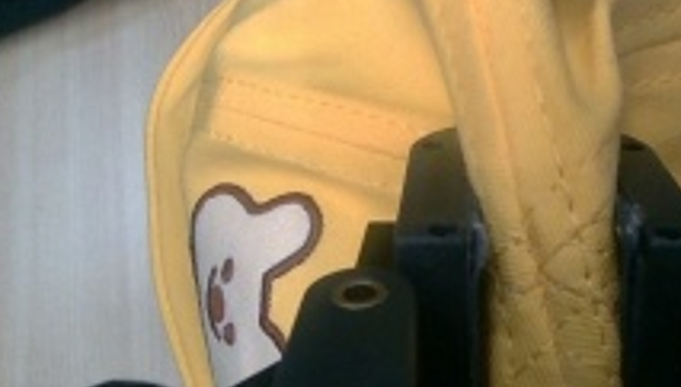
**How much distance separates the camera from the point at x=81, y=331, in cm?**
43.4 cm

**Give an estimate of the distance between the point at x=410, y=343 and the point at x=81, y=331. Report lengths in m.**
0.403 m

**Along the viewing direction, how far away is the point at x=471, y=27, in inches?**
3.5 in

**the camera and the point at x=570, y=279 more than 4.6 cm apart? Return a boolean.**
true

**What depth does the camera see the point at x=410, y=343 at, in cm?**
6.6 cm

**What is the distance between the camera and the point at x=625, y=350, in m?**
0.080 m

